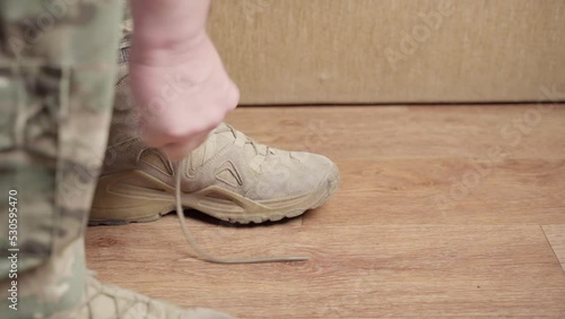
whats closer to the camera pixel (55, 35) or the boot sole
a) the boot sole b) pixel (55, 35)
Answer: b
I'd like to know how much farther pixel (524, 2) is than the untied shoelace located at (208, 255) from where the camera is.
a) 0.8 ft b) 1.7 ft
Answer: a
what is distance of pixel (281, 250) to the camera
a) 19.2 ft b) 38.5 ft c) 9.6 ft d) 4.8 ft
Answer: d
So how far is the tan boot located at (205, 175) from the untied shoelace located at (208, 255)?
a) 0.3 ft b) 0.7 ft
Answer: a
